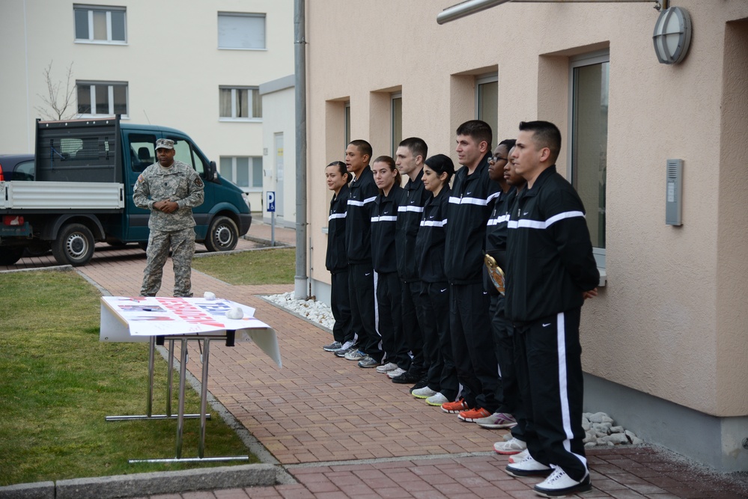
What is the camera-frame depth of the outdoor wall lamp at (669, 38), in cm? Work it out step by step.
Edges: (675, 6), (668, 64)
Physical span parallel to the image plane ≈ 34.5 cm
Apparent span = sqrt((675 - 668)^2 + (64 - 6)^2) = 58 px
Focal length ≈ 940 px
Distance = focal length * physical span / apparent span = 940 * 34.5 / 58 = 559.1 cm
